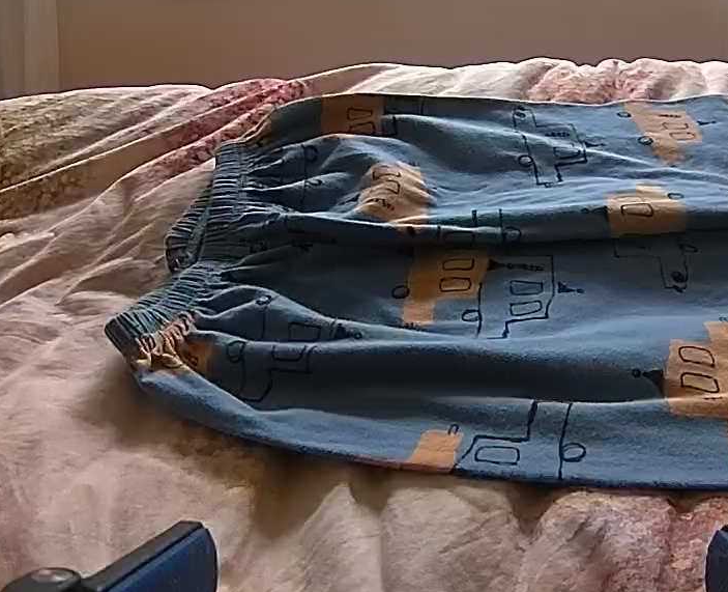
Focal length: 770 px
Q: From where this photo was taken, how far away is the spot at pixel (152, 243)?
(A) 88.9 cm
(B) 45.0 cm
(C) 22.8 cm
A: (B) 45.0 cm
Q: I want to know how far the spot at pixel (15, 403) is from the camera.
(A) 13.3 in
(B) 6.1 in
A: (A) 13.3 in
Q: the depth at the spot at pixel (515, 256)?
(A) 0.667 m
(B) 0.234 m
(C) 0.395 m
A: (C) 0.395 m
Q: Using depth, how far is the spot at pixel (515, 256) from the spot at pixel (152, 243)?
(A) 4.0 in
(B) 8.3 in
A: (B) 8.3 in
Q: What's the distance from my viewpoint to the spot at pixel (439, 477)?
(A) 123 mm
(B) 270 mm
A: (B) 270 mm
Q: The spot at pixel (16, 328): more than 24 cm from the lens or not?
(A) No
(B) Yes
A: (B) Yes
